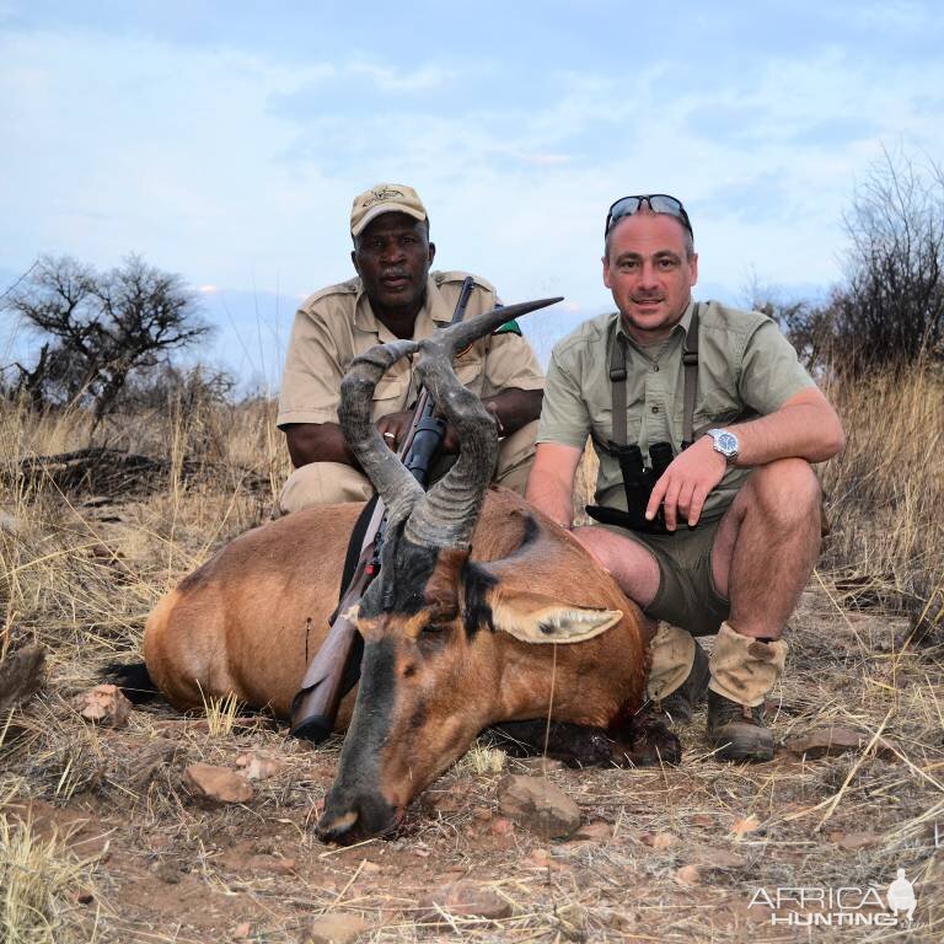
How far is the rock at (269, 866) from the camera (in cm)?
319.3
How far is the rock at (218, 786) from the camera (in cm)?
354.5
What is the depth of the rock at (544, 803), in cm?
343.8
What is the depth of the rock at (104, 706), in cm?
444.9
